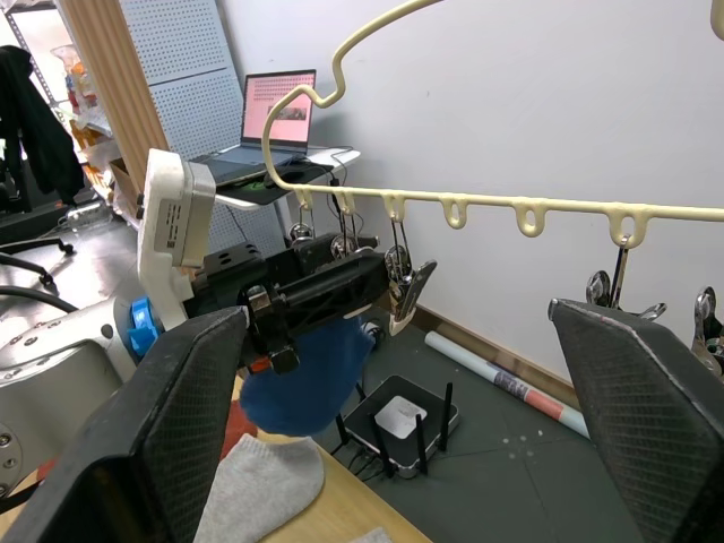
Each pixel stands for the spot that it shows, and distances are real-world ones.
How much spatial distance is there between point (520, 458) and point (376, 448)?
35.4cm

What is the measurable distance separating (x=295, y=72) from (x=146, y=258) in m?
1.24

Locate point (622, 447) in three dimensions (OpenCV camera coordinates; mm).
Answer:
(46, 32, 77)

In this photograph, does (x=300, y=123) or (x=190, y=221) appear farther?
(x=300, y=123)

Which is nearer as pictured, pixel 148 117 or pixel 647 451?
pixel 647 451

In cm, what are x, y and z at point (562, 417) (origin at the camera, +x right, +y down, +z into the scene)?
(51.3, 38.5, 111.5)

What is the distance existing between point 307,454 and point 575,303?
0.38 meters

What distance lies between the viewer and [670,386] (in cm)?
6.5

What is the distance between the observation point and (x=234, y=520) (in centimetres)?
36.9

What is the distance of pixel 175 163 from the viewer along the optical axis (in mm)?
161

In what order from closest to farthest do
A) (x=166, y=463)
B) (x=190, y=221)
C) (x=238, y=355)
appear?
(x=166, y=463)
(x=238, y=355)
(x=190, y=221)

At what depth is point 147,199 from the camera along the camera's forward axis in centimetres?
16.3

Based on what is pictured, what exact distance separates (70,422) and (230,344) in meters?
0.15

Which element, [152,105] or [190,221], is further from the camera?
[152,105]

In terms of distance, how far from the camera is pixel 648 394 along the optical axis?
70mm

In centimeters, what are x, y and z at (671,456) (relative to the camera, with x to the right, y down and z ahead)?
(4.6, 2.8, 6.5)

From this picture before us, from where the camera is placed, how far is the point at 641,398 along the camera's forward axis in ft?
0.23

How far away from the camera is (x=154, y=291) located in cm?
18.4

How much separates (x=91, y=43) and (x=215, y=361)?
0.47m

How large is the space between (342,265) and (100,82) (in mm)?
385

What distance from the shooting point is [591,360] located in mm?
88

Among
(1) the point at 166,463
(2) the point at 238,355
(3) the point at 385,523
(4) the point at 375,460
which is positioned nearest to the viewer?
(1) the point at 166,463

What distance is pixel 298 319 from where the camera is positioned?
184 mm
